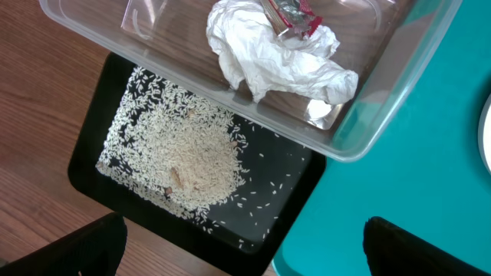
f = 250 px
> How far forward until the jaws are level with the black tray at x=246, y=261 (inches)?
About 5.8 inches.
